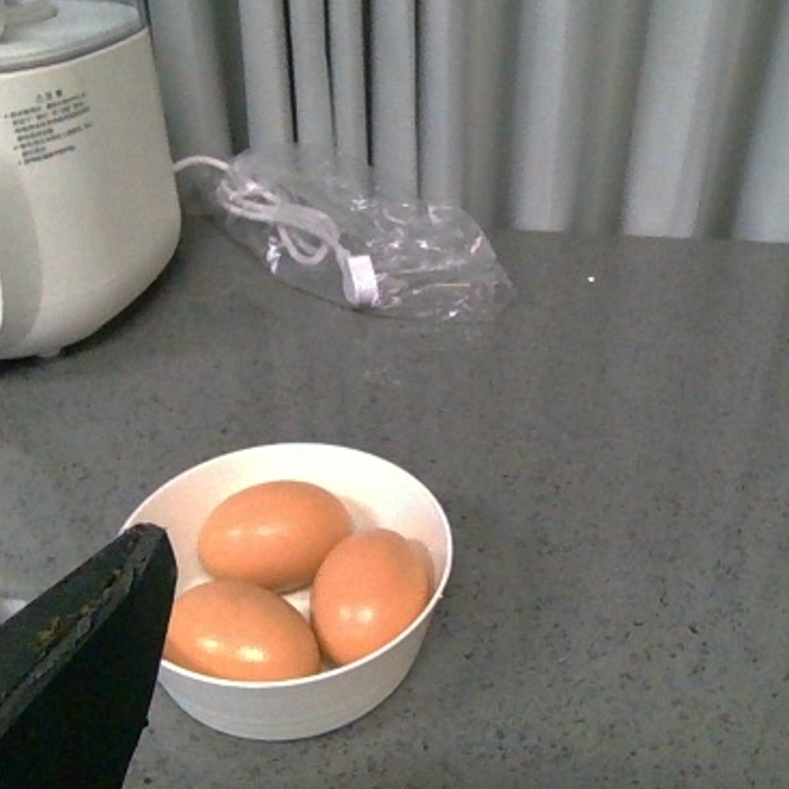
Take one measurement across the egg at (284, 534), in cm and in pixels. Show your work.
Physical size ≈ 5.0 cm
Endpoints: (207, 517), (332, 546)
Size in the image = sqrt((332 - 207)^2 + (546 - 517)^2) = 128 px
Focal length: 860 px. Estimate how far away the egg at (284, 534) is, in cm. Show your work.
Depth = focal length * physical size / size in the image = 860 * 5.0 / 128 = 33.6 cm
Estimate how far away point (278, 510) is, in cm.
32.1
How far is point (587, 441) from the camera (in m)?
0.438
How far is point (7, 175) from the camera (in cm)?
40.9
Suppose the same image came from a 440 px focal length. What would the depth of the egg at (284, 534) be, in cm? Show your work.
Depth = focal length * physical size / size in the image = 440 * 5.0 / 128 = 17.2 cm
